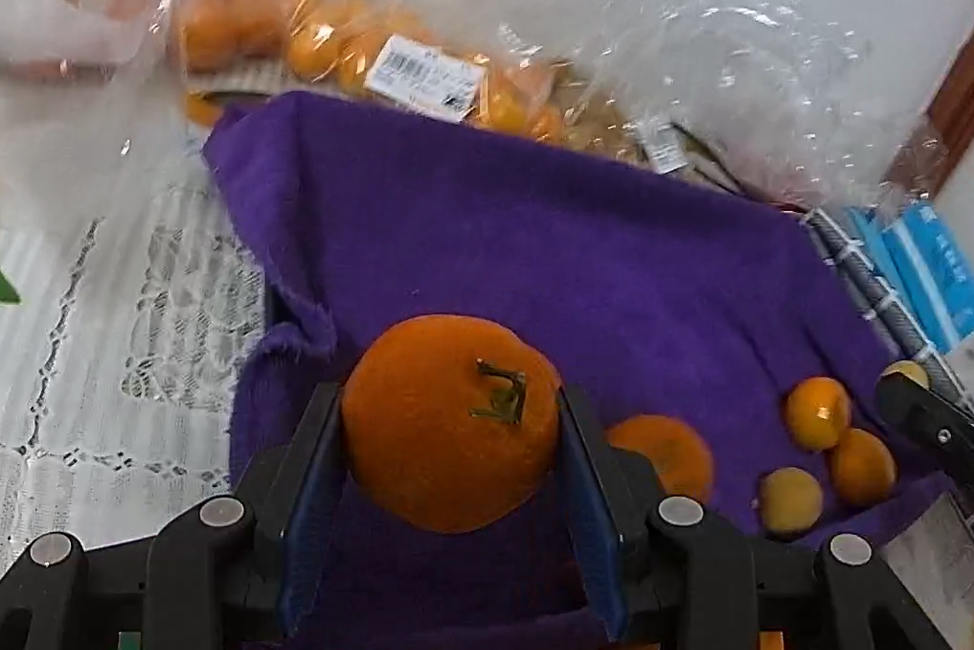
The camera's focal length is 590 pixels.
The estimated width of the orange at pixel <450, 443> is 4.1 centimetres.
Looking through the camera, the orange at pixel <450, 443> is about 10.1 centimetres away.
